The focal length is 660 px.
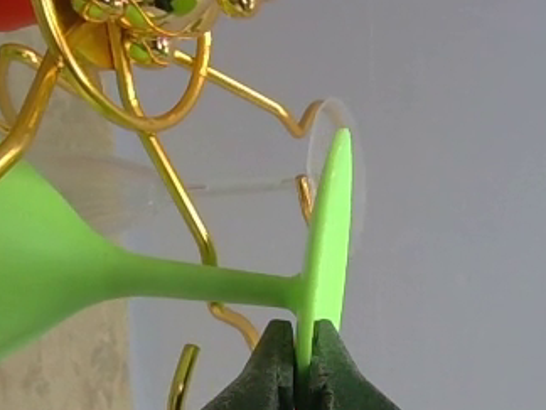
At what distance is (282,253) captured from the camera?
573mm

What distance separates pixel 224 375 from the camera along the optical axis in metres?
0.60

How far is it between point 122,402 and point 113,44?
1.668ft

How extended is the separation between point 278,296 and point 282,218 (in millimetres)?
433

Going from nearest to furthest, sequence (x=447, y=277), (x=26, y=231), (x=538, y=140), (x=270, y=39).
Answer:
(x=26, y=231)
(x=538, y=140)
(x=447, y=277)
(x=270, y=39)

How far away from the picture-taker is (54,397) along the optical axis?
0.53m

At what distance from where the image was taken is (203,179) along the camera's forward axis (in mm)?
597

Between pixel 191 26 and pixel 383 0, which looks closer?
pixel 191 26

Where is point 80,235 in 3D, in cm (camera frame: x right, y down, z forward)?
(-4.4, 0.7, 15.3)

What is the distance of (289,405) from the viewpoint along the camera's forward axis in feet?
0.32

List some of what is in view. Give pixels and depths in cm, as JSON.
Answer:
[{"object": "stem", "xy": [192, 284], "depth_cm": 14.5}]

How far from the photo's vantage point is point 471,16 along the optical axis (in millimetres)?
498

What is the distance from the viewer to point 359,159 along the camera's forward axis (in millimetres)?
537

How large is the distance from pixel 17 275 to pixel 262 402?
0.241ft

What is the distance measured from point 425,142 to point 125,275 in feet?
1.33

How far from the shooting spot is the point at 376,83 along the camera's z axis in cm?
53.1

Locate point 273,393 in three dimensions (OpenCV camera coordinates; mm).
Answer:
(0, 28, 97)

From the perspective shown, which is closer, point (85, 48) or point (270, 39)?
point (85, 48)
